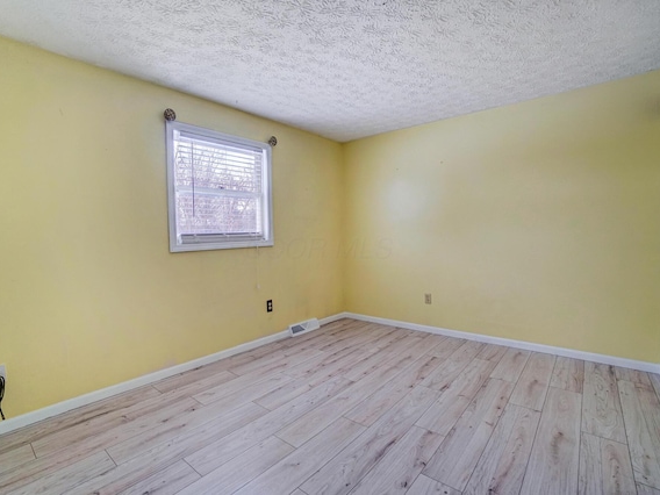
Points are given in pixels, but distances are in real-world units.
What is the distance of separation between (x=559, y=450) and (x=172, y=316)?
8.76 ft

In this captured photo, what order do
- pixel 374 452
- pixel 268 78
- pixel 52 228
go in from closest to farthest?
pixel 374 452, pixel 52 228, pixel 268 78

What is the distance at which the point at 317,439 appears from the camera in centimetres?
176

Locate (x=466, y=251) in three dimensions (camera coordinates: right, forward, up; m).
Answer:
(1.43, 3.40, -0.04)

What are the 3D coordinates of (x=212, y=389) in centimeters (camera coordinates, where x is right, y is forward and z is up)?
(-88, 233, -105)

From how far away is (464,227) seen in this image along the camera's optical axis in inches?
134

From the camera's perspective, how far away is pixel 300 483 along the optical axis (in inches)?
56.9

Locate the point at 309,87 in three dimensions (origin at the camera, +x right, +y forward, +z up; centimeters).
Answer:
(-17, 257, 129)

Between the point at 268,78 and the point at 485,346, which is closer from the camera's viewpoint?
the point at 268,78

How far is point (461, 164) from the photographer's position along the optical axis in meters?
3.38

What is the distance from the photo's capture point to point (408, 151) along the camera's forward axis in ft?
12.3

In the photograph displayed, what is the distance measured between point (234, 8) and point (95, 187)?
4.87ft

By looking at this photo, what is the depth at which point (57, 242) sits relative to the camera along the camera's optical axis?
199 centimetres

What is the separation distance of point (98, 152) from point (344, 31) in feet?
5.97

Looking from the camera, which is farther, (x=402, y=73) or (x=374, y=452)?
(x=402, y=73)

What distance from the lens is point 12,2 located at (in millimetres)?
1529

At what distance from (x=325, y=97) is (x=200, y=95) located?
1.07 metres

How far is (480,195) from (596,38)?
148cm

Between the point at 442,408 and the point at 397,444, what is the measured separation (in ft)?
1.66

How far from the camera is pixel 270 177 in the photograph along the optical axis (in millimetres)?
3310

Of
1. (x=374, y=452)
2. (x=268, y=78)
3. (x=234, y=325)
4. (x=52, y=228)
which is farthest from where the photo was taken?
(x=234, y=325)

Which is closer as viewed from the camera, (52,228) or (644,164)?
(52,228)

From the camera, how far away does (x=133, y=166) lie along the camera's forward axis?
232 cm
